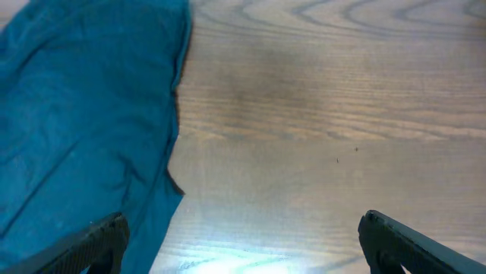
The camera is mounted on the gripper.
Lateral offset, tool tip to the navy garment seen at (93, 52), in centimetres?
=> Left: 22.2 centimetres.
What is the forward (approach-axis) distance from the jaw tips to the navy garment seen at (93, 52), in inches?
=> About 12.0 inches.
